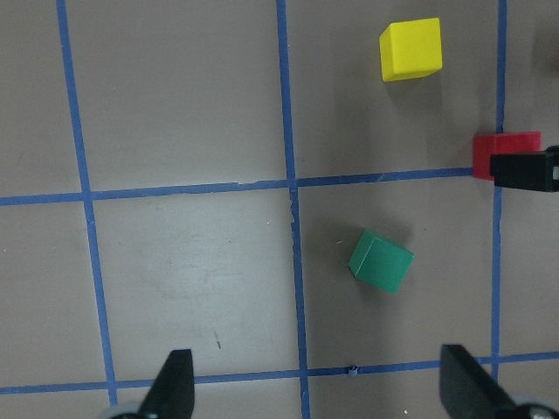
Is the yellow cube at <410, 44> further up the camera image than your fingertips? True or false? True.
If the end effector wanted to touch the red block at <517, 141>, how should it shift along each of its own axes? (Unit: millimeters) Using the gripper's own axes, the move from the fingertips to the red block at <517, 141> is 232 millimeters right, 101 millimeters up and 269 millimeters forward.
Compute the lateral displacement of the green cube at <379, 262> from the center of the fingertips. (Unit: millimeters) Best guess: 93 millimeters right.
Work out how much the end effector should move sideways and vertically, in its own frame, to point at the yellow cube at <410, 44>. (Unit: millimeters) It's 117 millimeters right and 198 millimeters up in the gripper's frame.
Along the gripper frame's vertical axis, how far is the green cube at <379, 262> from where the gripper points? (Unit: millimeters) The up/down move of the end effector in its own frame that lines it up with the green cube at <379, 262> is 27 millimeters down.
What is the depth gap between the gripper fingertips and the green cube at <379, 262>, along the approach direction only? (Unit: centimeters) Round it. The green cube at <379, 262>: 27 centimeters.
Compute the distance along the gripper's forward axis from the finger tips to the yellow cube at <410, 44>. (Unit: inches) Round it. Roughly 10 inches.
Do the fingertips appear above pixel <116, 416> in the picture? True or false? True.
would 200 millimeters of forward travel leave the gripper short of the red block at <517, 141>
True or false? true
